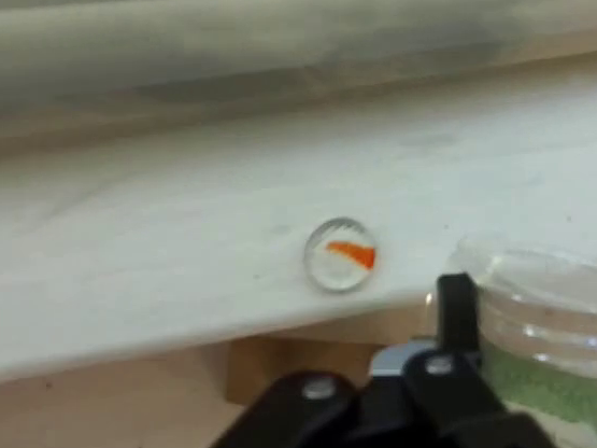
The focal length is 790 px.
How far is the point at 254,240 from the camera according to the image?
0.19m

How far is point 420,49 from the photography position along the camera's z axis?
0.18m

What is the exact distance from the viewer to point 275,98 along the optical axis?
7.48 inches

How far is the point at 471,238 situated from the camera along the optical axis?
194mm

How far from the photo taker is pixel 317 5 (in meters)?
0.16

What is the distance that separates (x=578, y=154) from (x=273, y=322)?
0.09 m

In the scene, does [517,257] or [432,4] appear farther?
[517,257]

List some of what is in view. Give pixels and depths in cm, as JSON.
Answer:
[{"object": "cup", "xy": [587, 354], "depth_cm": 15.0}]

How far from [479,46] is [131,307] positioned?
99 millimetres

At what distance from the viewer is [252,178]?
7.55 inches

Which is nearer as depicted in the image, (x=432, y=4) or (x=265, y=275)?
(x=432, y=4)

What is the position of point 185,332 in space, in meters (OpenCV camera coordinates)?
(-0.024, 0.024, 0.184)

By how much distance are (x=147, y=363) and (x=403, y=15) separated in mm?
144

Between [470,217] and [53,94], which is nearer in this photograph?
[53,94]

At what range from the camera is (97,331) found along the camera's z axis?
182mm

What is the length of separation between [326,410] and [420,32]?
0.299ft

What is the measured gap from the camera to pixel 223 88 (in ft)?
0.59

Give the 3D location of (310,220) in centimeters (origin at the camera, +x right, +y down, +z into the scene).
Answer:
(0.3, -0.1, 19.1)
